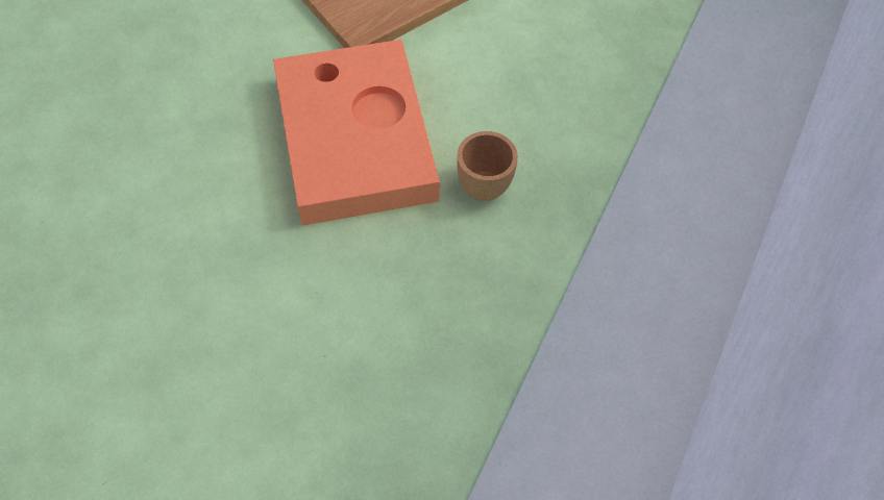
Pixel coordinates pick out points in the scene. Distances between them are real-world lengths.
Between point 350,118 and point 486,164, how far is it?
around 14 centimeters
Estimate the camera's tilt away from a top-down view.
around 30°
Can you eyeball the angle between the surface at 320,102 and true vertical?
around 90°
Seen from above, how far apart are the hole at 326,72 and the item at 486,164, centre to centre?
around 20 centimeters
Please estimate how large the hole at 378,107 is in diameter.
around 5 centimeters
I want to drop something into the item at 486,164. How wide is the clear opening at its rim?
around 5 centimeters
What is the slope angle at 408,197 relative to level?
around 90°
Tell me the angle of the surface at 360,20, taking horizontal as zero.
around 0°
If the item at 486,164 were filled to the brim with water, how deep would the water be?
around 5 centimeters
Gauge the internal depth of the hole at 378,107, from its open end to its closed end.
around 1 centimeter
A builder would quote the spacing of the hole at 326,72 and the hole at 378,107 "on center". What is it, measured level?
around 7 centimeters
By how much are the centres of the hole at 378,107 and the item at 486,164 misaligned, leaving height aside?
around 13 centimeters
